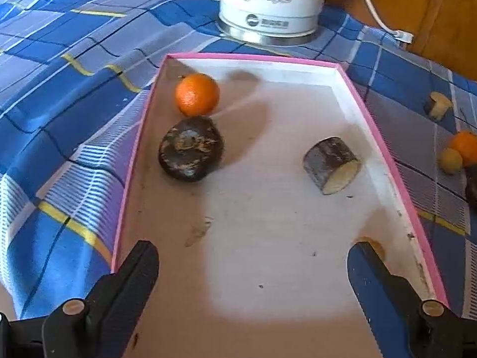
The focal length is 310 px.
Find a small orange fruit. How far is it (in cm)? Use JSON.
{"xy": [198, 91], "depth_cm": 24.7}
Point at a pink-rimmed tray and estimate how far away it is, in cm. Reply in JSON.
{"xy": [253, 324], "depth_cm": 15.7}
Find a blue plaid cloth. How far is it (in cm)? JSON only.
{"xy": [28, 96], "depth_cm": 26.0}
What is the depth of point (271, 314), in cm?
16.2
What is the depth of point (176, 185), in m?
0.22
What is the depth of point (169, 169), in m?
0.21
